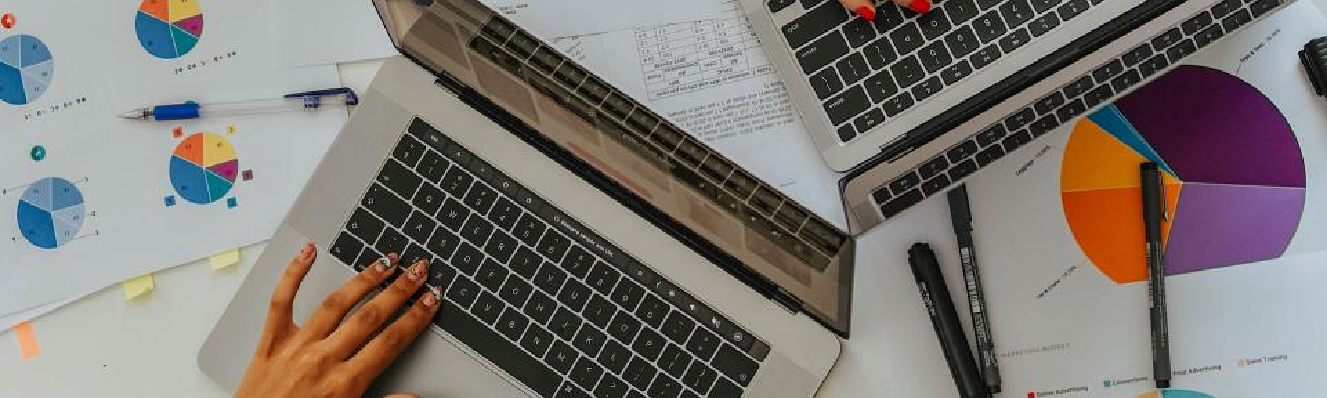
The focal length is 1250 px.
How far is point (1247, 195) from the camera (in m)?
0.76
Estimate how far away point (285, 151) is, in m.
0.79
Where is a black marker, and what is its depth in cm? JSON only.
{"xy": [1156, 274], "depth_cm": 75.2}
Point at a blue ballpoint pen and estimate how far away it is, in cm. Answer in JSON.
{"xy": [248, 107], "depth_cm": 79.6}
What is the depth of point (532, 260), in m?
0.75
